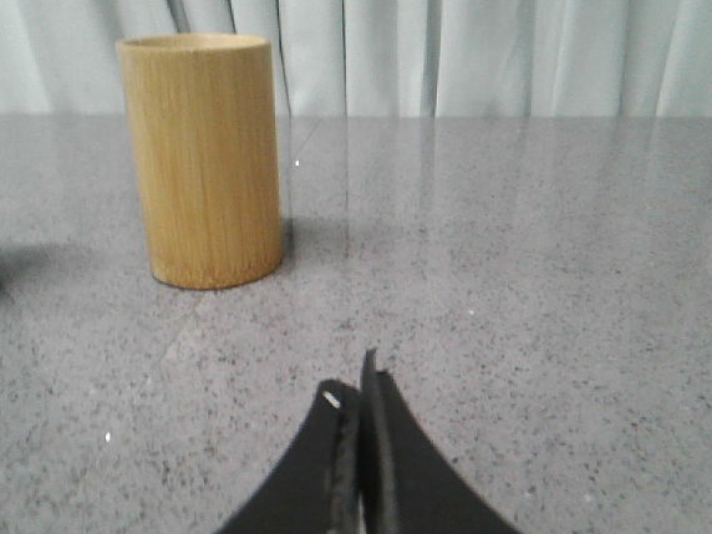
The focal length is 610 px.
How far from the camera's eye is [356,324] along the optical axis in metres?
0.31

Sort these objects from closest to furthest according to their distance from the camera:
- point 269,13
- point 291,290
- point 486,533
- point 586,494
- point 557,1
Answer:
point 486,533, point 586,494, point 291,290, point 557,1, point 269,13

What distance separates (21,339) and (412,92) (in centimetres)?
54.8

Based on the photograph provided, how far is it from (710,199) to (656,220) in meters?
0.07

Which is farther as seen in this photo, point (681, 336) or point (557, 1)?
point (557, 1)

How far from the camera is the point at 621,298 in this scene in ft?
1.10

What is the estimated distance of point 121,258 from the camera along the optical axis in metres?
0.39

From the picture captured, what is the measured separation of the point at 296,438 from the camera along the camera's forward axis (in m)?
0.09

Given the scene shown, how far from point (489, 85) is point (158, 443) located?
601 millimetres

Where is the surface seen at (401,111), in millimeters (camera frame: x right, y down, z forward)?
(56, -191, 752)

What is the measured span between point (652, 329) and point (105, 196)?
41.1 cm

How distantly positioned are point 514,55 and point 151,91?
507 mm

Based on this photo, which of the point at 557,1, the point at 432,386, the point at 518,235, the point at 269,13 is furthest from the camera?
the point at 269,13

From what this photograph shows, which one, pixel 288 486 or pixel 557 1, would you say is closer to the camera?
pixel 288 486

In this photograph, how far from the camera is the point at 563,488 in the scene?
21.5 cm

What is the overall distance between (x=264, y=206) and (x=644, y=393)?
213 millimetres

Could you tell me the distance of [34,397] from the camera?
0.869ft

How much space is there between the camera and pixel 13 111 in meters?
0.79

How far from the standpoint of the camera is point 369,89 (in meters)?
0.74

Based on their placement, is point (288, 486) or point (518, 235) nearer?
point (288, 486)

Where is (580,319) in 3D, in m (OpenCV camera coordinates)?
(0.114, 0.027, 0.316)

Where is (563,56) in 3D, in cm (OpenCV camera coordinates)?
(23.0, -23.4, 68.5)

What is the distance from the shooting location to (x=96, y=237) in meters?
0.42
